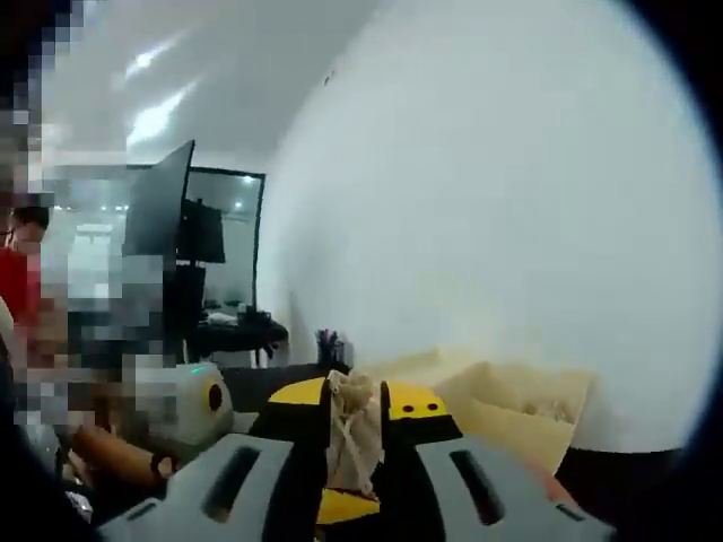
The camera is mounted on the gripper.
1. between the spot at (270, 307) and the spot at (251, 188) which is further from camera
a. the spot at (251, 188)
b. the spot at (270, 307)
a
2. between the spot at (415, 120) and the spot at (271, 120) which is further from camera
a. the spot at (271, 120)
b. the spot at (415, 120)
a
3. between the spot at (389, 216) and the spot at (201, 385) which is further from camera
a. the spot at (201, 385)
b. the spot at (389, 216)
b
